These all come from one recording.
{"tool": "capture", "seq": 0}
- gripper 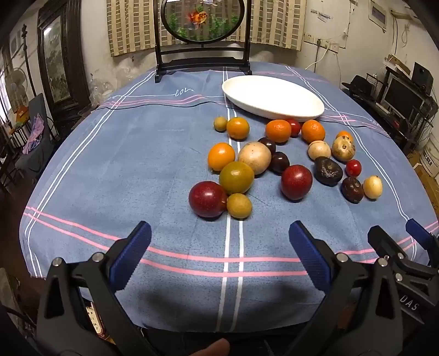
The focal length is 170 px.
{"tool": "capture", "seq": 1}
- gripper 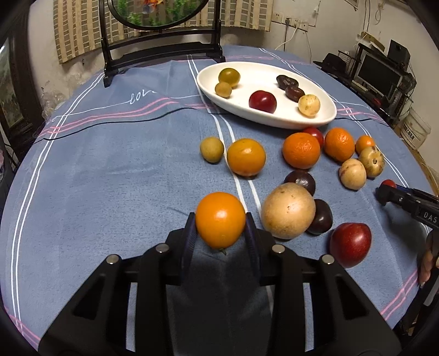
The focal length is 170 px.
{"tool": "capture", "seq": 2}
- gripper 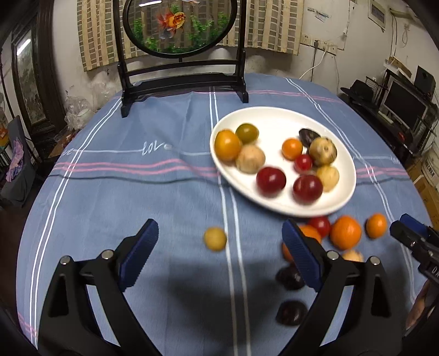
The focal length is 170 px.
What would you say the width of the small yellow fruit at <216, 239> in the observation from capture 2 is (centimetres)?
2.5cm
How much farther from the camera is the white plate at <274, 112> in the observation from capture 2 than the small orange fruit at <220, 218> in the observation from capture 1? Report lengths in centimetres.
23.1cm
